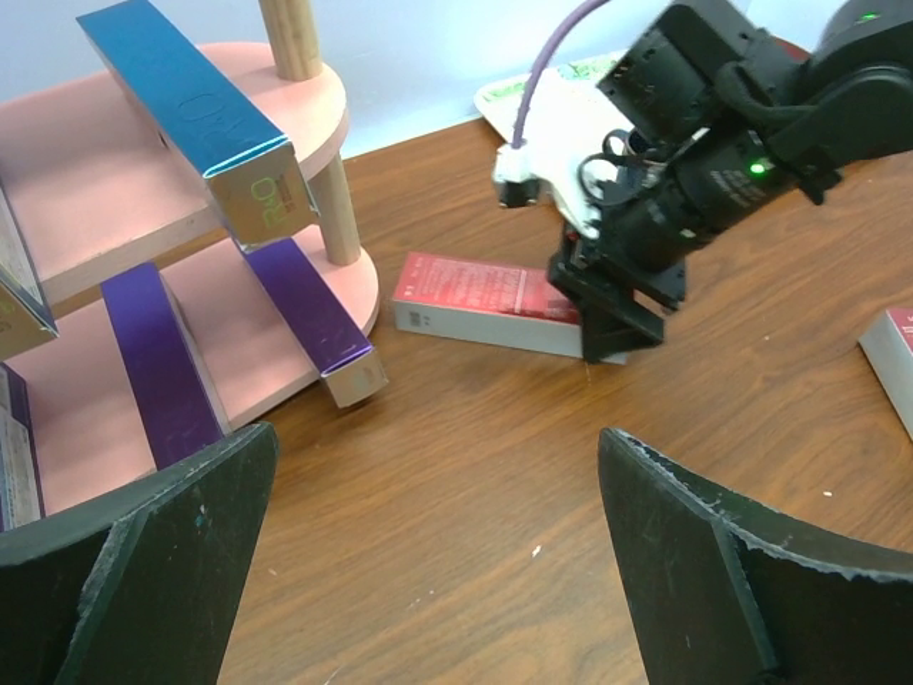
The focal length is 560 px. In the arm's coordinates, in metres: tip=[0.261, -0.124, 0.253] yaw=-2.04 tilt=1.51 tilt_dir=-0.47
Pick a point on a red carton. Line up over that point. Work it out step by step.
Red carton: pixel (505, 306)
Going straight down, the gripper lands at: (459, 632)
Gap right in the picture ≈ 0.038 m
Gap up in the picture ≈ 0.228 m
Picture right, in the arm's axes = (cos(yaw), sin(yaw)) = (cos(-2.04), sin(-2.04)) = (-0.452, -0.892)
Picture up, in the arm's axes = (-sin(yaw), cos(yaw)) = (0.892, -0.452)
Move = gap right * picture right + gap up * picture up = 0.038 * (-0.452, -0.892) + 0.228 * (0.892, -0.452) = (0.186, -0.137) m
Target = tip + move = (0.261, -0.124) + (0.186, -0.137) = (0.447, -0.261) m
Length of the move = sqrt(0.186^2 + (-0.137)^2) = 0.231 m
Lined up before moving (within 0.02 m)? 0.231 >= 0.02, so no
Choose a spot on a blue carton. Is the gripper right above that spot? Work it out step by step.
Blue carton: pixel (246, 163)
Going straight down, the gripper lands at: (459, 632)
Gap right in the picture ≈ -0.082 m
Gap up in the picture ≈ 0.130 m
Picture right, in the arm's axes = (cos(yaw), sin(yaw)) = (cos(-2.04), sin(-2.04)) = (-0.452, -0.892)
Picture up, in the arm's axes = (-sin(yaw), cos(yaw)) = (0.892, -0.452)
Move = gap right * picture right + gap up * picture up = -0.082 * (-0.452, -0.892) + 0.130 * (0.892, -0.452) = (0.153, 0.014) m
Target = tip + move = (0.261, -0.124) + (0.153, 0.014) = (0.414, -0.110) m
Length of the move = sqrt(0.153^2 + 0.014^2) = 0.154 m
Lined up (within 0.02 m)? 0.154 >= 0.02, so no
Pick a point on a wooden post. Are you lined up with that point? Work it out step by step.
Wooden post: pixel (303, 50)
Going straight down, the gripper lands at: (459, 632)
Gap right in the picture ≈ -0.091 m
Gap up in the picture ≈ 0.288 m
Picture right, in the arm's axes = (cos(yaw), sin(yaw)) = (cos(-2.04), sin(-2.04)) = (-0.452, -0.892)
Picture up, in the arm's axes = (-sin(yaw), cos(yaw)) = (0.892, -0.452)
Move = gap right * picture right + gap up * picture up = -0.091 * (-0.452, -0.892) + 0.288 * (0.892, -0.452) = (0.298, -0.049) m
Target = tip + move = (0.261, -0.124) + (0.298, -0.049) = (0.559, -0.173) m
Length of the move = sqrt(0.298^2 + (-0.049)^2) = 0.302 m
Lined up (within 0.02 m)? 0.302 >= 0.02, so no
